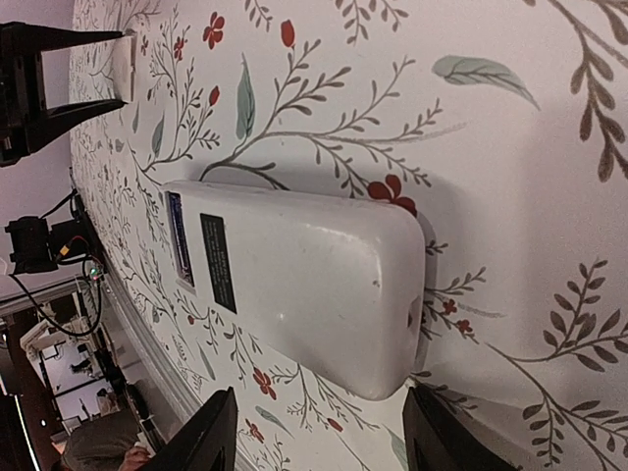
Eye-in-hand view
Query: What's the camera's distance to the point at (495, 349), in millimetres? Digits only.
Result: 73
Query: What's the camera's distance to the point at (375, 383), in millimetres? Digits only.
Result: 78
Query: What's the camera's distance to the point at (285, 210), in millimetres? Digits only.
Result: 86
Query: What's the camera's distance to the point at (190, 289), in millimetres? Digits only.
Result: 155
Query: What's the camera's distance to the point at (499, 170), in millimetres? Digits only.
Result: 63
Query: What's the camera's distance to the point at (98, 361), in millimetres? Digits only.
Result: 2924
